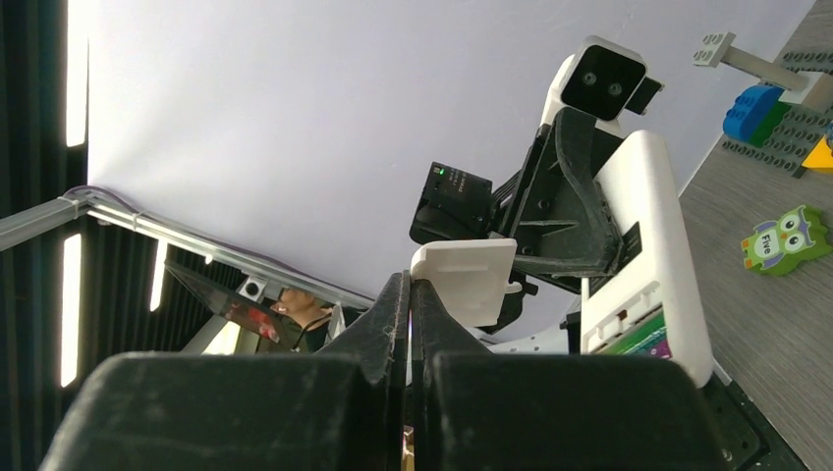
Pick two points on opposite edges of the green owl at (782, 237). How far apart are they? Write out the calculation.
Physical size: about 4.8 cm
Opposite edges: (775, 221), (795, 267)
Apparent size = sqrt((795 - 775)^2 + (267 - 221)^2) = 50 px
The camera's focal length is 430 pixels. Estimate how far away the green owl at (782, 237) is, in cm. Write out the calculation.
Distance = focal length * physical size / apparent size = 430 * 4.8 / 50 = 41.3 cm
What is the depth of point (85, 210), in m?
0.749
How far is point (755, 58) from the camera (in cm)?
41.6
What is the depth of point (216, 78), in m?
0.666
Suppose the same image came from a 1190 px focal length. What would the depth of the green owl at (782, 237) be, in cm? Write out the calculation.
Distance = focal length * physical size / apparent size = 1190 * 4.8 / 50 = 114.2 cm
